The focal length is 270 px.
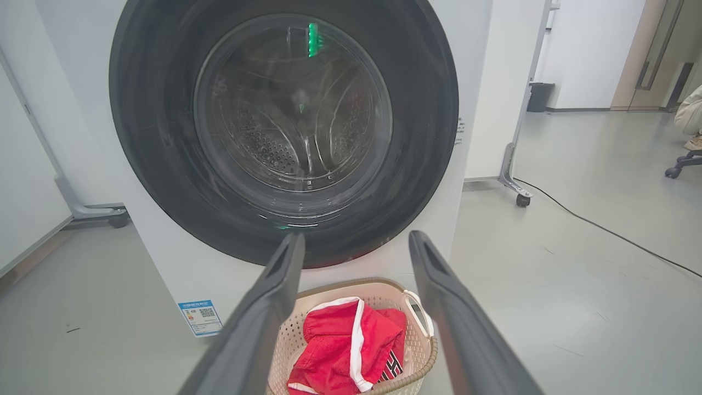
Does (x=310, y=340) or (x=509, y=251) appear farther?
(x=509, y=251)

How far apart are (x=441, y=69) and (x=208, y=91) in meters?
0.284

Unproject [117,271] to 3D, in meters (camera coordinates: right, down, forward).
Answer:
(-0.625, 0.223, 0.693)

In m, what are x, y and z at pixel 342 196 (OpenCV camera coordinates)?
(-0.013, 0.012, 0.413)

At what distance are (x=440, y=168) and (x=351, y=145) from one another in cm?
13.1

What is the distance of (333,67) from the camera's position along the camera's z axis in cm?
34.9

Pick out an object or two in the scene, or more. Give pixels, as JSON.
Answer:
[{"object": "glass", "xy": [294, 104]}, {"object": "black cable", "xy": [603, 228]}]

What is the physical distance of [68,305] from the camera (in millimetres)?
592

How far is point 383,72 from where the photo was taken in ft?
1.086

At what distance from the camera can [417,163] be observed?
379 mm

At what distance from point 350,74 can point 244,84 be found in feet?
0.448

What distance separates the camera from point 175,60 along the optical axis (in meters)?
0.279

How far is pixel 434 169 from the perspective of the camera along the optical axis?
1.200ft

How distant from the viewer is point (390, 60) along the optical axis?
324 millimetres

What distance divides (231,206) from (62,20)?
26.0cm

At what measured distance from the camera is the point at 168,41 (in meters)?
0.265

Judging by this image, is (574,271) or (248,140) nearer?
(248,140)
